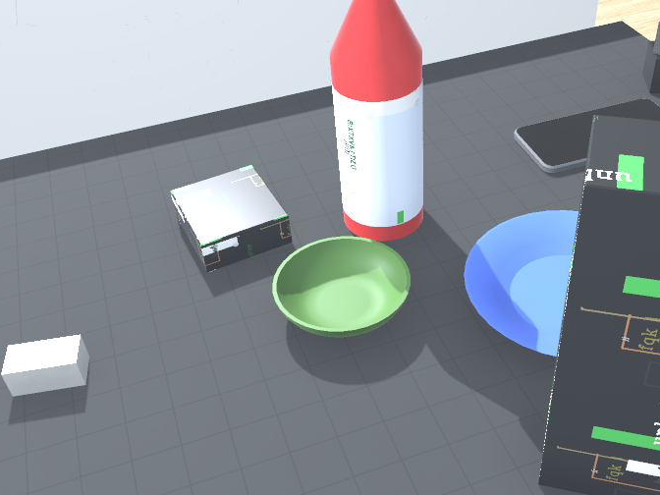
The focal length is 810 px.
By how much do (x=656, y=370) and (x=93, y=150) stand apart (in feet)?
1.94

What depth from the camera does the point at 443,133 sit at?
0.78 metres

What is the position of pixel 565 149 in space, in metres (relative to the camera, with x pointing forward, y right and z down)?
(0.731, 0.216, -0.090)

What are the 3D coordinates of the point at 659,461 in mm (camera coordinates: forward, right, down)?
(435, 181, 118)

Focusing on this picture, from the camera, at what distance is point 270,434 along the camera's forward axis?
1.735 ft

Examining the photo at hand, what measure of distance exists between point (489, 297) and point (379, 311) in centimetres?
8.2

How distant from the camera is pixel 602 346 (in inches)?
15.46

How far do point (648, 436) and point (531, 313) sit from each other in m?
0.17

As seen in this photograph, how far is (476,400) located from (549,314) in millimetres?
95

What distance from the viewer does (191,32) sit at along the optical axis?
2.814 feet

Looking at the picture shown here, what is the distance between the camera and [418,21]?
93.1cm

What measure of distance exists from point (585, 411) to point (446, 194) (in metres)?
0.31

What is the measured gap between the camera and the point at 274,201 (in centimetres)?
67.0

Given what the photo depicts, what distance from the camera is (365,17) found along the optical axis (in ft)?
1.83

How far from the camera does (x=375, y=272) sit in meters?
0.63

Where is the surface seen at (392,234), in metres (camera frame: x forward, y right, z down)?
(0.662, 0.051, -0.011)

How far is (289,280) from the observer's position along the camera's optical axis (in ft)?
2.03
